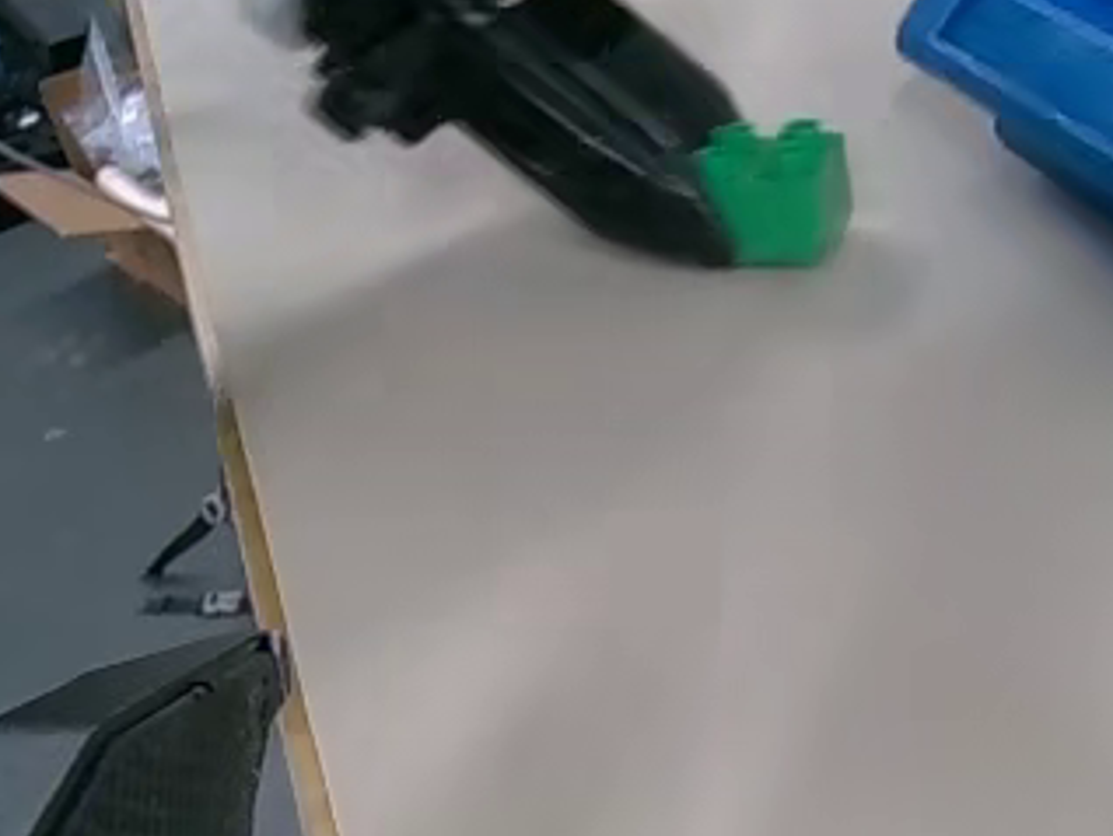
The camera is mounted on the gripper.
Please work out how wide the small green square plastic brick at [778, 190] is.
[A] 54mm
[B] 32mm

B

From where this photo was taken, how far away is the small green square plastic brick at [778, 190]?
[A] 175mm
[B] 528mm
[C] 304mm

C

